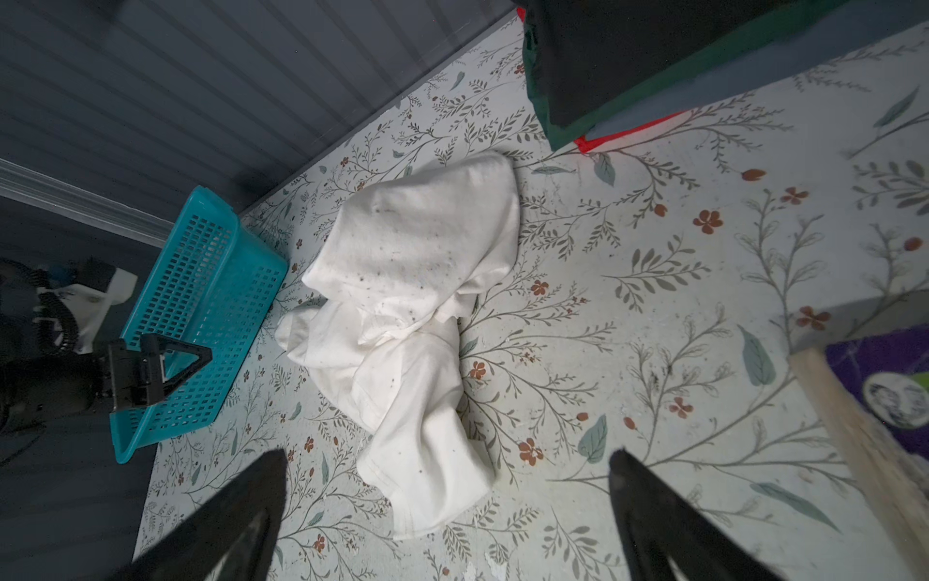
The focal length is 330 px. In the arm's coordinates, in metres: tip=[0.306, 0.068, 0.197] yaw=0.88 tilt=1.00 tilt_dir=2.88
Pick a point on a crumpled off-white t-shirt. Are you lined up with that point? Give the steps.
Crumpled off-white t-shirt: at (416, 282)
Where the gripper would land if lowered vertically: (582, 445)
Offset right in the image ≈ -0.107 m
Offset up in the image ≈ 0.123 m
Image right, in the arm's axes = (cos(yaw), sin(yaw)) = (cos(0.88), sin(0.88)) = (0.637, 0.771)
Image up, in the arm's axes = (-sin(yaw), cos(yaw)) = (-0.771, 0.637)
Move = offset right * image right + offset up * image up = -0.107 * (0.637, 0.771) + 0.123 * (-0.771, 0.637) = (-0.163, -0.004) m
Target = tip + move = (0.306, 0.068) + (-0.163, -0.004) = (0.143, 0.064) m
Length of the move = sqrt((-0.163)^2 + (-0.004)^2) = 0.163 m
Lined up (within 0.02 m)? 0.163 >= 0.02, so no
